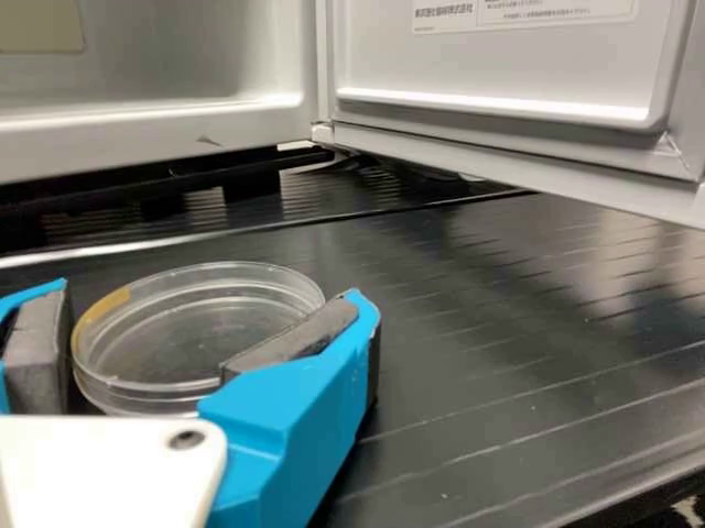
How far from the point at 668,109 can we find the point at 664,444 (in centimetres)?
14.0

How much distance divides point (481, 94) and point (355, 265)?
0.415 ft

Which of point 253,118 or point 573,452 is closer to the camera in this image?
point 573,452

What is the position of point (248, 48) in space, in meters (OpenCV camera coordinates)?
(-0.098, -0.207, 0.488)

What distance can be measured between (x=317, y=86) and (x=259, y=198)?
4.79 inches

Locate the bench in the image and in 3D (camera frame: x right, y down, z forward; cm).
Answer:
(529, 298), at (8.4, 1.8, 23.3)

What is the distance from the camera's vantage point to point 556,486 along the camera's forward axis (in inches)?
5.19

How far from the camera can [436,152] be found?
0.334m

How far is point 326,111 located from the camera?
17.51 inches

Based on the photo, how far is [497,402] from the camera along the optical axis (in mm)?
165

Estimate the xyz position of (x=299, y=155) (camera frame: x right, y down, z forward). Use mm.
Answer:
(-46, -97, 460)

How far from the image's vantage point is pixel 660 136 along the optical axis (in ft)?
0.705

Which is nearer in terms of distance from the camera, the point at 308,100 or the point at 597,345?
the point at 597,345

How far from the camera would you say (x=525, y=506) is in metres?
0.127

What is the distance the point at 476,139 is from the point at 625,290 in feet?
0.399

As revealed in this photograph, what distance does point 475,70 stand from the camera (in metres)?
0.292

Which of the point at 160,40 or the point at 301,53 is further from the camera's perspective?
the point at 160,40

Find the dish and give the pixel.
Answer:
(199, 331)

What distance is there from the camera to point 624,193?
0.236 meters
